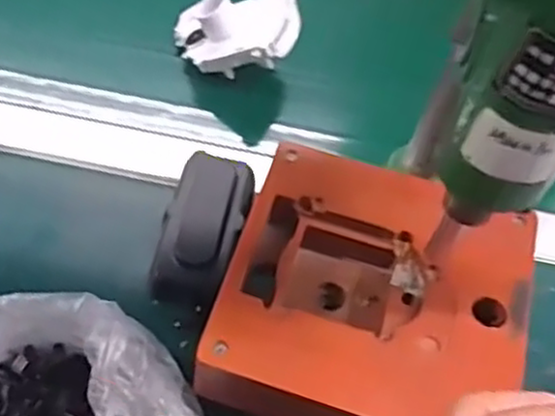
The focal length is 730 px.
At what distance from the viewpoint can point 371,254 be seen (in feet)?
1.392

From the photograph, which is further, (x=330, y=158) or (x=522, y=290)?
(x=330, y=158)

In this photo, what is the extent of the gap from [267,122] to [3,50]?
112.8cm

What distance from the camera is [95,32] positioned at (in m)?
1.588

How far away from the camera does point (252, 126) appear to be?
0.592 meters

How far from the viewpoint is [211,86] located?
563mm

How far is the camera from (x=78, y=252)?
449 millimetres

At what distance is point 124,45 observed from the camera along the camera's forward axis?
1.617m

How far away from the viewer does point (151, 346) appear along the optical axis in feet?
1.235

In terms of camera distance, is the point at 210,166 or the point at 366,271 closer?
the point at 366,271

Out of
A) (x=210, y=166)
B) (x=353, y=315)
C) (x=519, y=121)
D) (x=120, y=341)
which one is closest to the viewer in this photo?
(x=519, y=121)

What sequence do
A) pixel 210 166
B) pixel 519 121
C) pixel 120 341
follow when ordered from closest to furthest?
pixel 519 121 < pixel 120 341 < pixel 210 166

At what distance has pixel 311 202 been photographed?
1.342 ft

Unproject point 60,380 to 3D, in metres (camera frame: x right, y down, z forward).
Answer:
(-0.119, 0.095, 0.391)

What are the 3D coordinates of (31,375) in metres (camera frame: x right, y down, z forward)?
(-0.134, 0.092, 0.385)

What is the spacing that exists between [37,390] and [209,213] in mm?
146

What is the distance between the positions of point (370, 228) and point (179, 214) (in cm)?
11.9

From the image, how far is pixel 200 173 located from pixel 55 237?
10.1 centimetres

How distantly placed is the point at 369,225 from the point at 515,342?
0.310 feet

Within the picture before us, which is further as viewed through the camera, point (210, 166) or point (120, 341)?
point (210, 166)

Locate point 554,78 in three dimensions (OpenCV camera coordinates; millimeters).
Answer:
(86, -40, 241)

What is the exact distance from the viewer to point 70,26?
1.562 m

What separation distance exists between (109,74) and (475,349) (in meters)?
1.405
